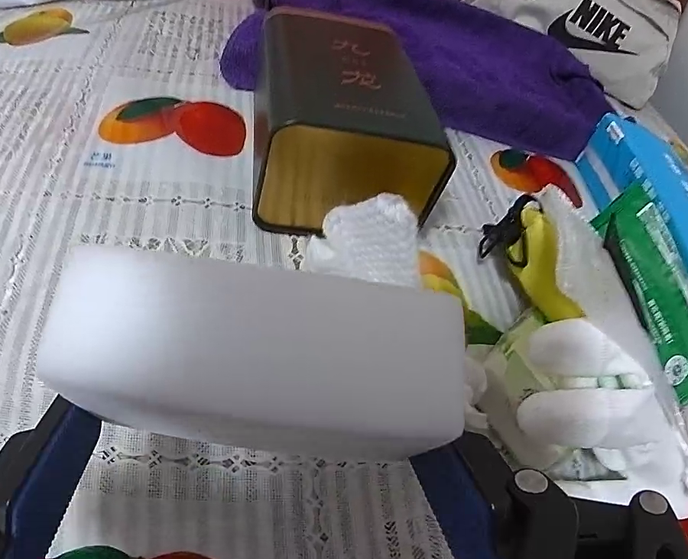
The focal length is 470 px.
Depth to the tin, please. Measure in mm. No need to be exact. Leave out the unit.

173

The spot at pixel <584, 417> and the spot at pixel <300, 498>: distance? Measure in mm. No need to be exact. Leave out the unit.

100

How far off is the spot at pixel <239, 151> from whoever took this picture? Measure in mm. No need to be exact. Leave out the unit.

239

